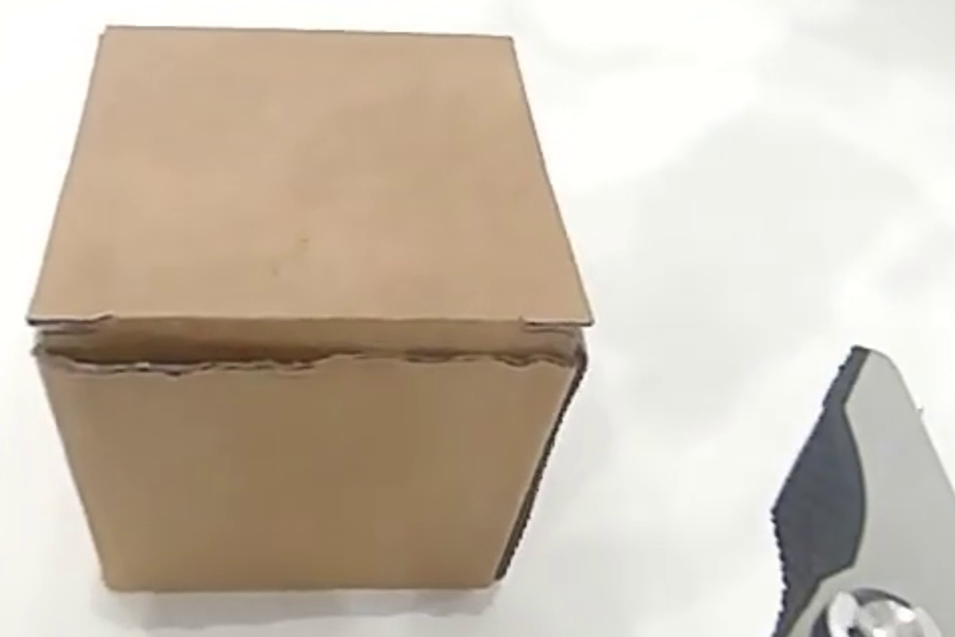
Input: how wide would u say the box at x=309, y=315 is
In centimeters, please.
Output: roughly 8.0 cm
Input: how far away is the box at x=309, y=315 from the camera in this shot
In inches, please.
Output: Looks like 5.5 in.
